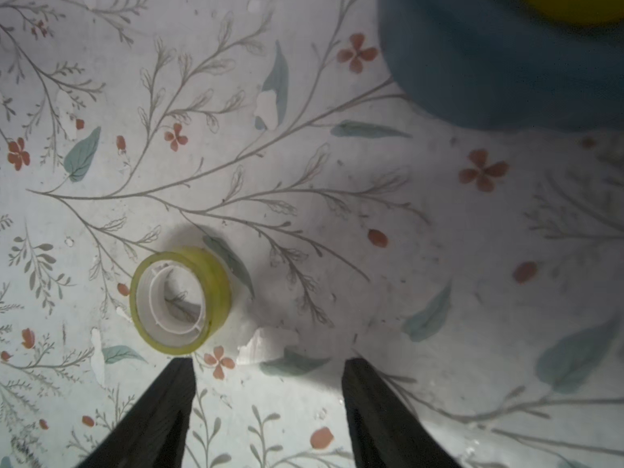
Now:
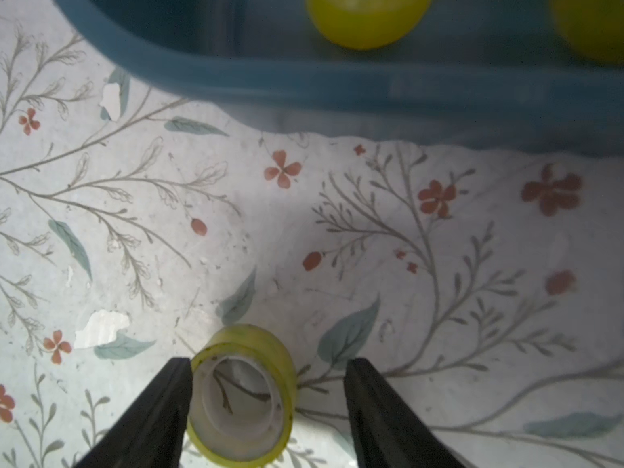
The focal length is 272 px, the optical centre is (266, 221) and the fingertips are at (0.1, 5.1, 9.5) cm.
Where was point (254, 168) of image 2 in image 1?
[445, 171]
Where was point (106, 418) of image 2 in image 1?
[277, 434]
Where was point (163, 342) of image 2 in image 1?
[339, 359]
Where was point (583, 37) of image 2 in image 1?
out of view
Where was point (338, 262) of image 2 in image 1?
[560, 273]
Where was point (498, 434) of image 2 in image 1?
out of view
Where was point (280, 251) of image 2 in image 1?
[482, 263]
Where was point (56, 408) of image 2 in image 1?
[221, 422]
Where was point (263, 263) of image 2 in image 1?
[460, 275]
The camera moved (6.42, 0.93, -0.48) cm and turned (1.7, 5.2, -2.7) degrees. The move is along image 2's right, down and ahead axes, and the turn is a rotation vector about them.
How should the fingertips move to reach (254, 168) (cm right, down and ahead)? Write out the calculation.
Match in image 1: (445, 171)
Lens distortion: small
Corrected for the turn = (445, 171) rotated by (-1.7, -5.2, 2.7) degrees = (413, 189)
Parallax in x = 413 - 254 = 159 px
Pixels from centre = 413 - 266 = 147 px
Depth = (focal length × move right - pixels from centre × move ahead) / parallax = (272 × 6.42 - 147 × (-0.48)) / 159 = (1746.24 - (-70.56)) / 159 = 1816.8 / 159 = 11.4 cm
Right of the camera = (x - centre x) × depth / focal length = (254 - 266) × 11.4 / 272 = -0.5 cm
Down from the camera = (y - centre y) × depth / focal length = (168 - 221) × 11.4 / 272 = -2.2 cm
Offset = (right, down, depth) - fingertips = (-0.5, -2.2, 11.4) - (0.1, 5.1, 9.5) = (-0.6, -7.3, 1.9) cm
Is that point where the fingertips would close? no
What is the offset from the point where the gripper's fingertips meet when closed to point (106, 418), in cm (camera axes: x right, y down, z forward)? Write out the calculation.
Match in image 1: (277, 434)
Lens distortion: small
Corrected for the turn = (277, 434) rotated by (-1.7, -5.2, 2.7) degrees = (242, 448)
Parallax in x = 242 - 106 = 136 px
Pixels from centre = 242 - 266 = -24 px
Depth = (focal length × move right - pixels from centre × move ahead) / parallax = (272 × 6.42 - (-24) × (-0.48)) / 136 = (1746.24 - 11.52) / 136 = 1734.72 / 136 = 12.8 cm
Right of the camera ≈ -7.5 cm
Down from the camera ≈ 8.7 cm
Offset = (right, down, depth) - fingertips = (-7.5, 8.7, 12.8) - (0.1, 5.1, 9.5) = (-7.6, 3.6, 3.3) cm
Is that point where the fingertips would close? no
